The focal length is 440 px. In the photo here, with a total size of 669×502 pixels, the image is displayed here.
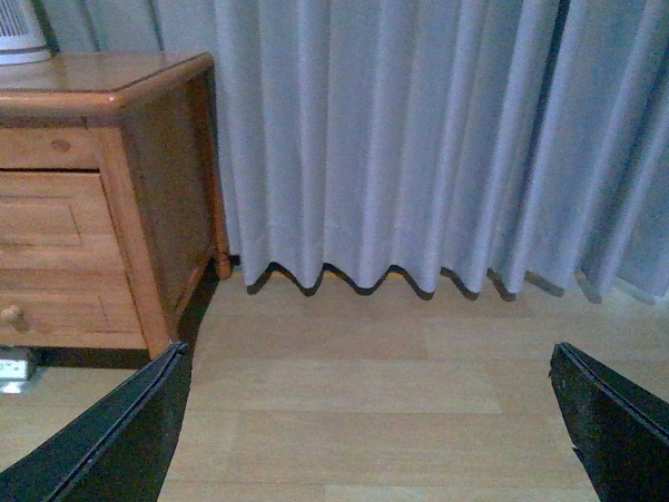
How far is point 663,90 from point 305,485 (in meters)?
0.913

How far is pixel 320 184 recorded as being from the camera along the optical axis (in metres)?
0.905

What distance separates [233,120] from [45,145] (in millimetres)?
350

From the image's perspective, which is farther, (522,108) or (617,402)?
(522,108)

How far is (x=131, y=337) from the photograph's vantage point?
2.196 ft

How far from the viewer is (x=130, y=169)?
55.0cm

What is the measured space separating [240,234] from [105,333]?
1.164 feet

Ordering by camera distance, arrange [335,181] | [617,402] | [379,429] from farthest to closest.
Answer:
1. [335,181]
2. [379,429]
3. [617,402]

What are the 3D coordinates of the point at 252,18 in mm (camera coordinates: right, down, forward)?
(-141, -400, 764)

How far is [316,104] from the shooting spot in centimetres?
82.3

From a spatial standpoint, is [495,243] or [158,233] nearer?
[158,233]

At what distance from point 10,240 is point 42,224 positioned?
2.31 inches

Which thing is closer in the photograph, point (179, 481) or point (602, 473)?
point (602, 473)

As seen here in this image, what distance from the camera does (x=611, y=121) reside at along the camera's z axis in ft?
2.716

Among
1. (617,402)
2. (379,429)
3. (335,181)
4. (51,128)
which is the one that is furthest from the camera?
(335,181)

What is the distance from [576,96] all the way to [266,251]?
0.707 meters

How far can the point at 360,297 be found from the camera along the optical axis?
40.19 inches

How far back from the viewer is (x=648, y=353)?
0.874 meters

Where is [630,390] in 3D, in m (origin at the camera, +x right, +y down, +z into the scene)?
(0.055, 0.026, 0.081)

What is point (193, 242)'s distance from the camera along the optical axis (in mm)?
781

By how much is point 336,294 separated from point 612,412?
0.957 m

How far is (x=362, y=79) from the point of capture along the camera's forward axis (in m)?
0.827

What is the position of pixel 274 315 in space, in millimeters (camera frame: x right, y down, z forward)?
(-131, 141, 965)
